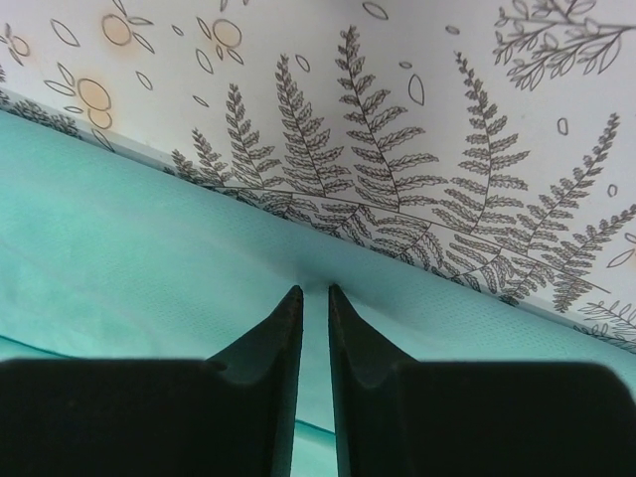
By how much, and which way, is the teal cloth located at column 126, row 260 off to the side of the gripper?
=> left: 85 millimetres
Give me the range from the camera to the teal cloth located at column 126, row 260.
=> ~175 millimetres
